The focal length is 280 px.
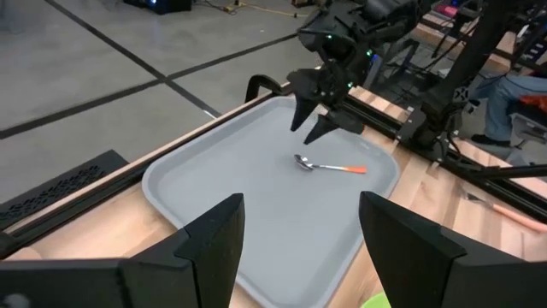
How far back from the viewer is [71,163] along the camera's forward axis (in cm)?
146.4

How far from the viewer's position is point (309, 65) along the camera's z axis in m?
2.99

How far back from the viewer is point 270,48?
306.8 centimetres

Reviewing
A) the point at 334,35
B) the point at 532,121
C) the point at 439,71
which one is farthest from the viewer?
the point at 439,71

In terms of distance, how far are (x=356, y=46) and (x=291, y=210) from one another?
30.0cm

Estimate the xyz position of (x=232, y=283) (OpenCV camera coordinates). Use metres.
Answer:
(-0.014, 0.041, 0.089)

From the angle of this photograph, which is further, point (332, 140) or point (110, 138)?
point (110, 138)

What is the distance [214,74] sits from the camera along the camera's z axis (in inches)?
95.88

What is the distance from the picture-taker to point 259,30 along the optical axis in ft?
11.14

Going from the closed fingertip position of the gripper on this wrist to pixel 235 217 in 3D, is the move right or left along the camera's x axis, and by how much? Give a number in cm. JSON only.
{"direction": "left", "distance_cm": 2.3}

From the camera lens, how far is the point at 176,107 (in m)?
1.99

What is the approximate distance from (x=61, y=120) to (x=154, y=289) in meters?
2.09

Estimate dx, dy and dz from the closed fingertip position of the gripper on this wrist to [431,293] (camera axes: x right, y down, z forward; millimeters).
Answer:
(27, 13, -45)

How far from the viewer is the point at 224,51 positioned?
2778 millimetres

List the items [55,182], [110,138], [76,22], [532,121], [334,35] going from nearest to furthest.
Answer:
[334,35] < [55,182] < [110,138] < [532,121] < [76,22]

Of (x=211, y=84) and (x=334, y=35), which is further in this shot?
(x=211, y=84)

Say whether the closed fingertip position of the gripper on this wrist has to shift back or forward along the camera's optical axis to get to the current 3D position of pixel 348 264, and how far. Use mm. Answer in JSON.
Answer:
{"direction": "forward", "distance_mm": 320}

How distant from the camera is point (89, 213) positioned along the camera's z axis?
422 mm

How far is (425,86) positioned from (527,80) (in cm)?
111.0

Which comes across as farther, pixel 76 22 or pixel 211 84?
pixel 76 22

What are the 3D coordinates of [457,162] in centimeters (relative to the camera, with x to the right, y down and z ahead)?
(46.2, 1.4, 69.8)

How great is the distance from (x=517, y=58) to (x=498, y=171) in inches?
59.57

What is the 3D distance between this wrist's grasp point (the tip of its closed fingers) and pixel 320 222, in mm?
411

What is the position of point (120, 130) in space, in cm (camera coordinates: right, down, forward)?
(-96.7, -16.2, 171.5)

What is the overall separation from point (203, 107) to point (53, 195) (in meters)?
1.44

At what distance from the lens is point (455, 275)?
0.06 metres

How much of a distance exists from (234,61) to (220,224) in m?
2.79
